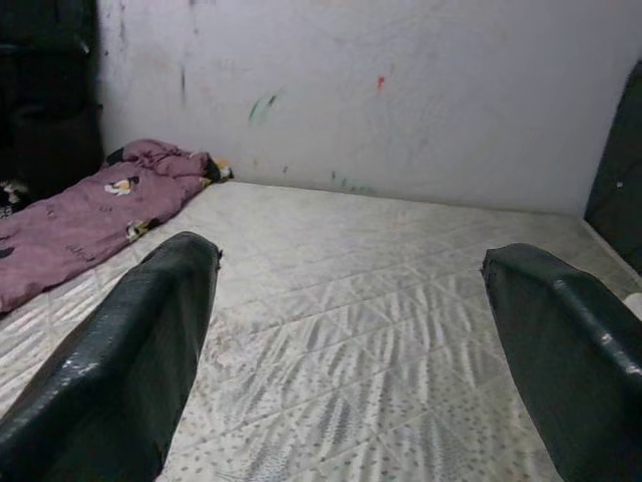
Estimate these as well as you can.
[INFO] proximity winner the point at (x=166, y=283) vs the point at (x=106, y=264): the point at (x=166, y=283)
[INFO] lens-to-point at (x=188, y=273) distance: 8 cm
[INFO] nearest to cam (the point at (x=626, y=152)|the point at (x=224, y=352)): the point at (x=224, y=352)
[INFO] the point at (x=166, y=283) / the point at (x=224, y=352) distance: 69 cm
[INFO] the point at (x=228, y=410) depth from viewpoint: 60 cm
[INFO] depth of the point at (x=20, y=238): 106 cm
